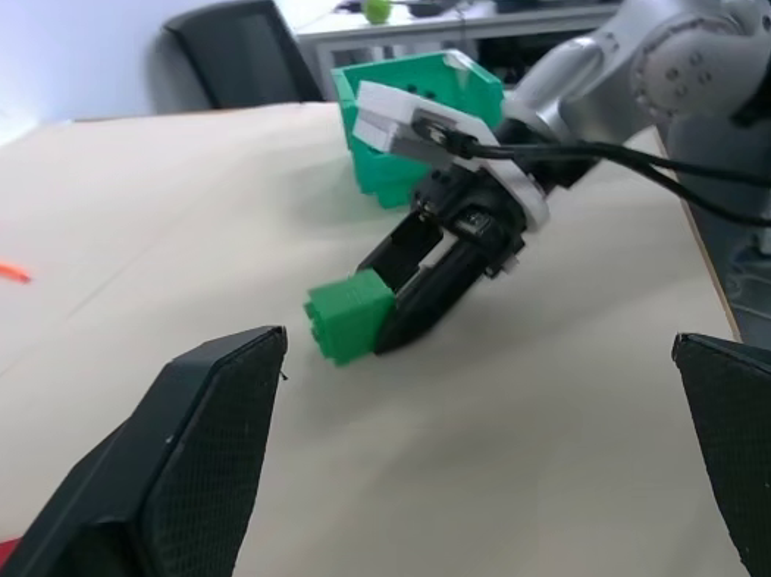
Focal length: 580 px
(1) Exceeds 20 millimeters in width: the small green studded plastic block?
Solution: Yes
